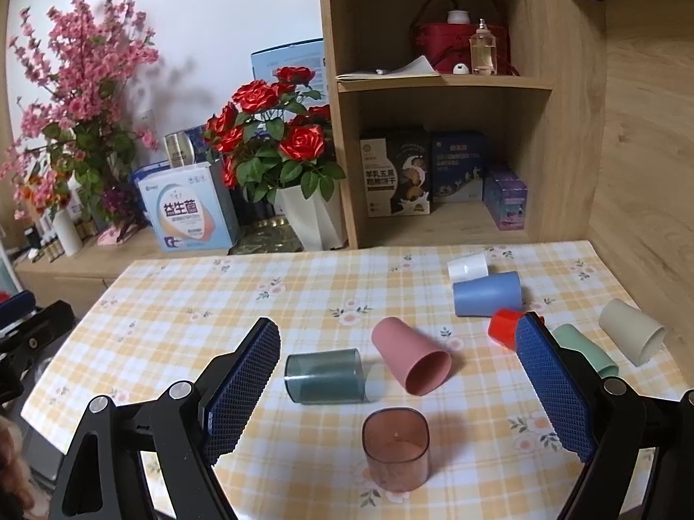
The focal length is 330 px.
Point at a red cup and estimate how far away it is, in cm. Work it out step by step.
Position in the image: (504, 323)
Edges: (500, 343), (509, 309)
Apparent span = √((509 - 500)² + (343 - 309)²) = 35 px
True span ≈ 4.9 cm
Depth = focal length · true span / apparent span = 330 · 4.9 / 35 = 46.2 cm
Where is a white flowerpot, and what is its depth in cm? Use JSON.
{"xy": [316, 220], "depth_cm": 69.8}
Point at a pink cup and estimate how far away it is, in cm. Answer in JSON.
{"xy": [392, 332], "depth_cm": 42.0}
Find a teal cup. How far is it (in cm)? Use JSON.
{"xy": [569, 337], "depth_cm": 38.0}
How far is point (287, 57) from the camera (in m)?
0.766
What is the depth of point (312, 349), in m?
0.472
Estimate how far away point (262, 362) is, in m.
0.097
